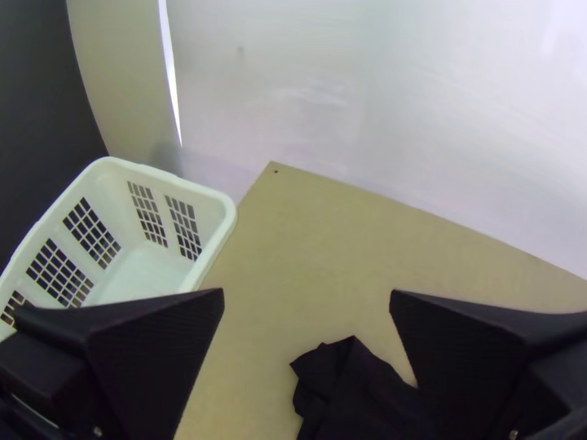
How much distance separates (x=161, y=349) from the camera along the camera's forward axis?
6.4cm

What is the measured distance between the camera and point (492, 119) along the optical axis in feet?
1.364

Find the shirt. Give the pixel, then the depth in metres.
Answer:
(358, 391), 0.271 metres

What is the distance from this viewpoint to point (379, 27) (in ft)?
1.297

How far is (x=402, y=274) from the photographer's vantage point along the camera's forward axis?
402 mm

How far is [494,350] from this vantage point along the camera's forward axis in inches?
1.80

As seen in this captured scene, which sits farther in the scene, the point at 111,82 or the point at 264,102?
the point at 111,82

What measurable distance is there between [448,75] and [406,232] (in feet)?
0.991

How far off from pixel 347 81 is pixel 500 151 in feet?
1.140

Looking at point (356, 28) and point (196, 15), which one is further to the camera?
point (196, 15)

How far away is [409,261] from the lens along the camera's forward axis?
418mm

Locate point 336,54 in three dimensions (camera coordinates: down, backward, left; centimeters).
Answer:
(-31.7, -46.6, -7.8)

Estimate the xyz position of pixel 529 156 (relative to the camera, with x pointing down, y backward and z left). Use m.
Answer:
(-0.135, -0.419, -0.486)

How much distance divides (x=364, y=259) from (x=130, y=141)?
99.4 cm

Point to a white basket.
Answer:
(215, 221)

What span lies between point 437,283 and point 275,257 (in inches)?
10.08

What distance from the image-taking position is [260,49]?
20.21 inches

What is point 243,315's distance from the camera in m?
0.352

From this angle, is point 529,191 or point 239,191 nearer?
point 529,191
